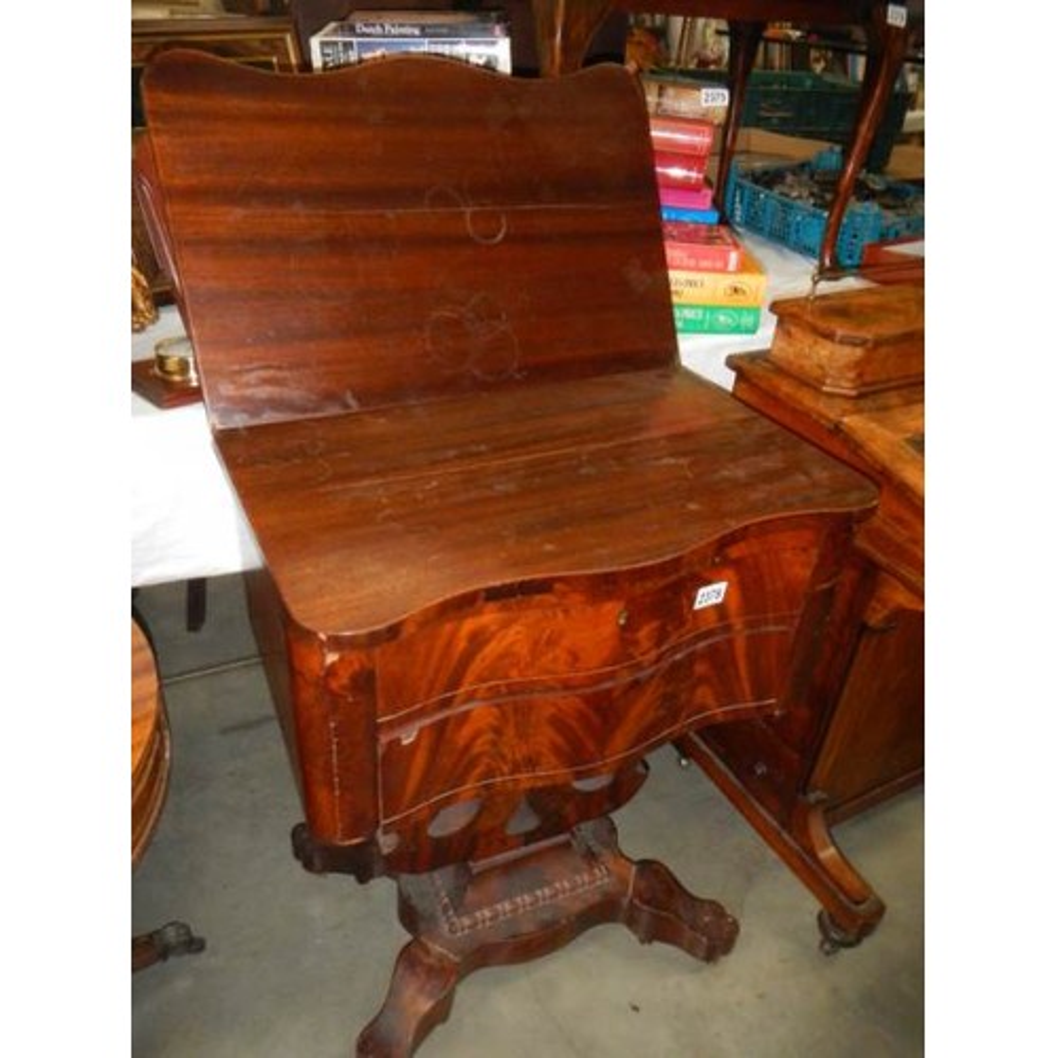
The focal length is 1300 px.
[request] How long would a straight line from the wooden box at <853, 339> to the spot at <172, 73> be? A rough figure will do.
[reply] It's about 91cm.
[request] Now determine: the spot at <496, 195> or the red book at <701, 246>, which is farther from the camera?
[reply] The red book at <701, 246> is more distant.
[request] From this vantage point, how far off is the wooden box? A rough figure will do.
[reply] 171cm from the camera.
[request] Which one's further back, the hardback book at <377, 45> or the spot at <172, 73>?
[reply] My answer is the hardback book at <377, 45>.
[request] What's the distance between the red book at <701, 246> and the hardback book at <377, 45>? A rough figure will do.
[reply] Around 55cm, point to point.
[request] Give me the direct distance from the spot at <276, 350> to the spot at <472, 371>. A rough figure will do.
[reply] Approximately 25cm.
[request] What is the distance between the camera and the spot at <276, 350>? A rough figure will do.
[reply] The depth is 152cm.
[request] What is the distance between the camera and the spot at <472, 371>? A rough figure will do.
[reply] Close to 162cm.
